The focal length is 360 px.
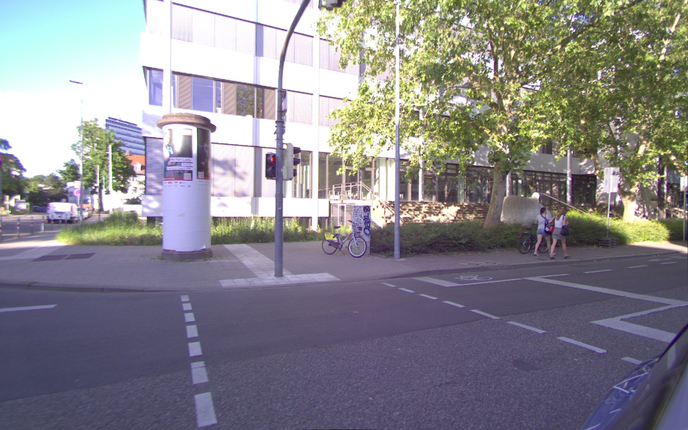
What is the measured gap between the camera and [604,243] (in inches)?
634

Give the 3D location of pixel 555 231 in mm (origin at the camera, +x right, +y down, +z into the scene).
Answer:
(7490, 694, 12321)

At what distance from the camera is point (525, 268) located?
1061cm

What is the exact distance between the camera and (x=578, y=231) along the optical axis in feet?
50.8

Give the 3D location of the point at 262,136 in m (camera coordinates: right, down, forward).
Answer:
(-4.79, -4.46, 22.25)

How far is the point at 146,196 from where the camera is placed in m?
19.5

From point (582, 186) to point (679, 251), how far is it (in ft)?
94.2

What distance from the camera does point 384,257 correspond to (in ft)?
36.5

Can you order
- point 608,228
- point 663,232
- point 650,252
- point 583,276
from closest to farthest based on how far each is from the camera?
1. point 583,276
2. point 650,252
3. point 608,228
4. point 663,232

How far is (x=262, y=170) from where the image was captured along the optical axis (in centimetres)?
2248

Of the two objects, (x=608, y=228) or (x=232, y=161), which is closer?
(x=608, y=228)

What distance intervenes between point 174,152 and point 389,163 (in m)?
19.5

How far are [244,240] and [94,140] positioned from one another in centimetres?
7397

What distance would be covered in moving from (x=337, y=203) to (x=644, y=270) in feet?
56.3

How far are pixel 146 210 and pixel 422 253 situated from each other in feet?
50.8

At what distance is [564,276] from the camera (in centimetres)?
901

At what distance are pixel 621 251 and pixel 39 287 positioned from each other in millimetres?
18573

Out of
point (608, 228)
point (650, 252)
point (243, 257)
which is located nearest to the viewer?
point (243, 257)

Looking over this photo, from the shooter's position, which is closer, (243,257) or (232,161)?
(243,257)

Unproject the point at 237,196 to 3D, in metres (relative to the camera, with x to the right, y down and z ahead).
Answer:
(-6.23, -0.84, 21.70)

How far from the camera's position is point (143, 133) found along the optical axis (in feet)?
64.1

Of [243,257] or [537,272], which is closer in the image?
[537,272]

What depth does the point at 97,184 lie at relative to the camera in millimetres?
74819
